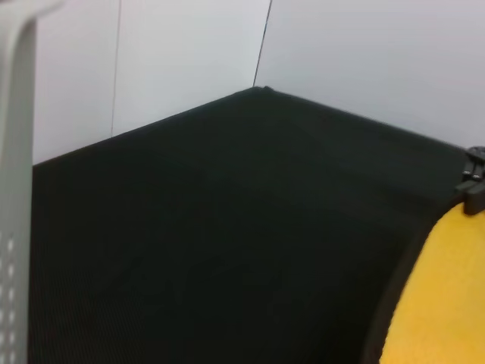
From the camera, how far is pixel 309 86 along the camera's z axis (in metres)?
0.858

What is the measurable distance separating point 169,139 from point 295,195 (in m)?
0.172

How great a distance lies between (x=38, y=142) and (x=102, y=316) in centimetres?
20.3

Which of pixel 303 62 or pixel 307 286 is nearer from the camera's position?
pixel 307 286

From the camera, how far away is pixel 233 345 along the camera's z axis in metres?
0.293

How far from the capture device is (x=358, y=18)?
801 millimetres

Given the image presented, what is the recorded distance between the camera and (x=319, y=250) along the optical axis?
1.340 feet

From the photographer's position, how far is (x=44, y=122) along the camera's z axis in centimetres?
42.5

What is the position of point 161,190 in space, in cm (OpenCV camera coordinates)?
(-7.3, 0.6, 44.7)

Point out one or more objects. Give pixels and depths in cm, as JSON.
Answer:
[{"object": "tablecloth", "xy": [211, 227], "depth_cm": 40.5}]

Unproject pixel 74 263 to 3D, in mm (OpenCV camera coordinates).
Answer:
(-116, 56, 332)

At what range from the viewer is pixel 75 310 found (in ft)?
0.966

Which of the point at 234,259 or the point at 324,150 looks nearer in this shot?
the point at 234,259

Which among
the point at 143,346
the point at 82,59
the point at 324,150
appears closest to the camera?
the point at 143,346

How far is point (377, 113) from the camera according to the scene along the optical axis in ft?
2.755

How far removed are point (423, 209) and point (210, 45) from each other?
0.381 meters

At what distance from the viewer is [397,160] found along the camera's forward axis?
66.2cm

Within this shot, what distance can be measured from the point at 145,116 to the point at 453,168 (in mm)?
443
